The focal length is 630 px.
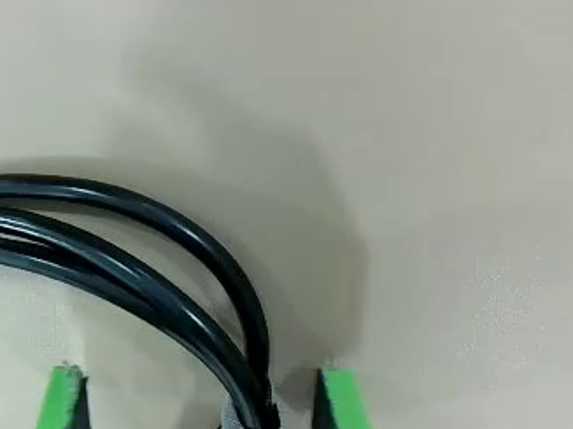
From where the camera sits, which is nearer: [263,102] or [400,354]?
[263,102]

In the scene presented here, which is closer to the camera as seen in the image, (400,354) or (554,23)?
(554,23)

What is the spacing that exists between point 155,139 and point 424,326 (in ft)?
0.259

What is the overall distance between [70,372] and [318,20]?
9.3cm

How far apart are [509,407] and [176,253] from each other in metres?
0.100

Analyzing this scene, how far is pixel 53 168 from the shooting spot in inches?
5.43

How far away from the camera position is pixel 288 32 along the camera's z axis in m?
0.131

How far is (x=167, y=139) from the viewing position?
0.137 meters

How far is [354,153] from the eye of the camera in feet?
0.458

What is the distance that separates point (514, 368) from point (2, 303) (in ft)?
0.442

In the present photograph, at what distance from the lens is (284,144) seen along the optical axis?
0.138 meters

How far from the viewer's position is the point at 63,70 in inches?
5.15

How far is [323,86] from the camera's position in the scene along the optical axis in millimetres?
135

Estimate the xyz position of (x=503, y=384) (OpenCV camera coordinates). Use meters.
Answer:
(0.060, 0.044, 0.160)

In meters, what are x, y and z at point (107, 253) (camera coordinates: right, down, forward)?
(-0.039, 0.008, 0.135)

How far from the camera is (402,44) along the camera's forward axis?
133mm

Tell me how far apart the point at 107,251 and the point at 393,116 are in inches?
2.73

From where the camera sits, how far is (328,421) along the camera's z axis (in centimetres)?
13.0

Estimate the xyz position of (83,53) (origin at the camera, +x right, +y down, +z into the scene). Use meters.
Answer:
(-0.043, -0.036, 0.130)
